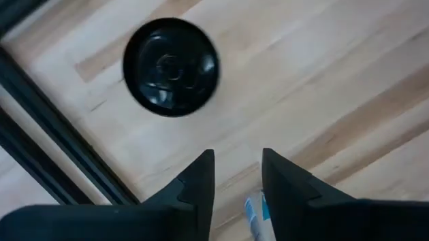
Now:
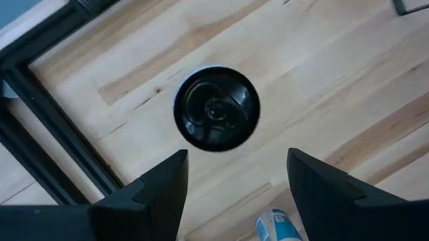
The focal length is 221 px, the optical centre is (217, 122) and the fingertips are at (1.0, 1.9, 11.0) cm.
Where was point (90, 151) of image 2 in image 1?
[71, 132]
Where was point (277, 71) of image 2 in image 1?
[264, 42]
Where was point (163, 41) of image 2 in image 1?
[140, 11]
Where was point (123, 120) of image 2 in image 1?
[102, 99]
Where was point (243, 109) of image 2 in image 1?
[202, 67]
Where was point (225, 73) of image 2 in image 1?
[178, 26]
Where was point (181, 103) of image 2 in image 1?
[133, 64]
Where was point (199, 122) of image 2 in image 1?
[153, 84]
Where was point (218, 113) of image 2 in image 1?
[172, 72]
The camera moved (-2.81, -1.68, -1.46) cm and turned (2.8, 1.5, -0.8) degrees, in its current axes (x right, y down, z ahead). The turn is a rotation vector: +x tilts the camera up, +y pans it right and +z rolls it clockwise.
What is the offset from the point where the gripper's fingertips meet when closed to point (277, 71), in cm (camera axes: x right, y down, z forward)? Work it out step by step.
Same point in image 1: (264, 42)
Lens distortion: small
With the camera's turn undone = (264, 42) rotated by (-2.8, -1.5, 0.8) degrees = (258, 55)
Shift in x = 258 − 277 = -19 px
Pixels from centre = 258 − 217 = 41 px
Depth = (focal length × move right − pixels from centre × move ahead) ÷ shift = (221 × (-2.81) − 41 × (-1.46)) ÷ (-19) = (-621.01 − (-59.86)) ÷ (-19) = -561.15 ÷ (-19) = 29.5 cm
Right of the camera = (x − centre x) × depth ÷ focal length = (277 − 217) × 29.5 ÷ 221 = 8.0 cm
Down from the camera = (y − centre y) × depth ÷ focal length = (71 − 122) × 29.5 ÷ 221 = -6.8 cm
Offset = (right, down, depth) − fingertips = (8.0, -6.8, 29.5) − (1.0, 1.9, 11.0) = (7.0, -8.7, 18.5) cm
Would the fingertips close on that exact spot? no
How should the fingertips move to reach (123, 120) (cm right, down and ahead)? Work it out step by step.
Same point in image 1: (102, 99)
Lens distortion: small
With the camera's turn undone = (102, 99) rotated by (-2.8, -1.5, 0.8) degrees = (95, 108)
Shift in x = 95 − 123 = -28 px
Pixels from centre = 95 − 217 = -122 px
Depth = (focal length × move right − pixels from centre × move ahead) ÷ shift = (221 × (-2.81) − (-122) × (-1.46)) ÷ (-28) = (-621.01 − 178.12) ÷ (-28) = -799.13 ÷ (-28) = 28.5 cm
Right of the camera = (x − centre x) × depth ÷ focal length = (123 − 217) × 28.5 ÷ 221 = -12.1 cm
Down from the camera = (y − centre y) × depth ÷ focal length = (120 − 122) × 28.5 ÷ 221 = -0.3 cm
Offset = (right, down, depth) − fingertips = (-12.1, -0.3, 28.5) − (1.0, 1.9, 11.0) = (-13.1, -2.2, 17.5) cm
Would the fingertips close on that exact spot? no
